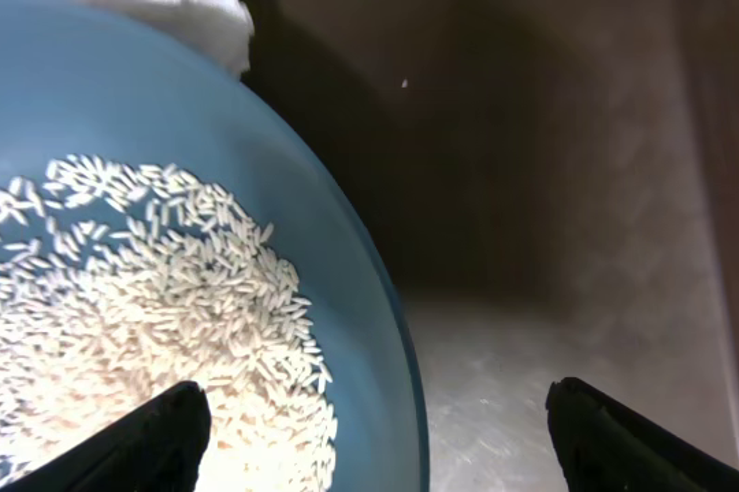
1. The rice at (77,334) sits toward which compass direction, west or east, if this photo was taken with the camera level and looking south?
east
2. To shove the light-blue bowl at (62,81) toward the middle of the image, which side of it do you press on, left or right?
left
